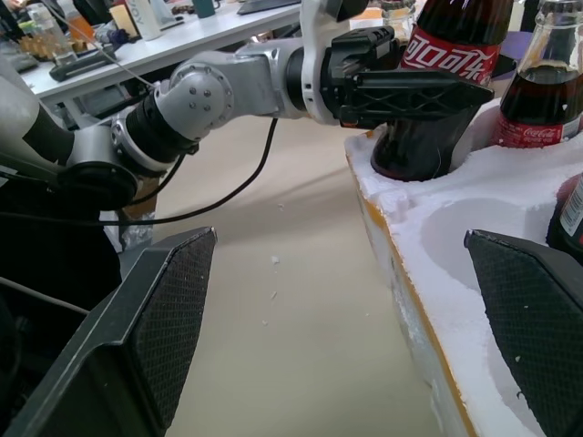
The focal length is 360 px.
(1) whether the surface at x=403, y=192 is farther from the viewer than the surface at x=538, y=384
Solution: Yes
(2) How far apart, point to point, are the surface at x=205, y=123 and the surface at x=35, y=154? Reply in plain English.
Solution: Straight-line distance, the surface at x=205, y=123 to the surface at x=35, y=154: 15.4 centimeters.
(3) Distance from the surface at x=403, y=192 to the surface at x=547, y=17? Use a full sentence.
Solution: As the crow flies, the surface at x=547, y=17 to the surface at x=403, y=192 is 13.2 centimeters.
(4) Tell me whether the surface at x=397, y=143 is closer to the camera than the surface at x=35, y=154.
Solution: Yes
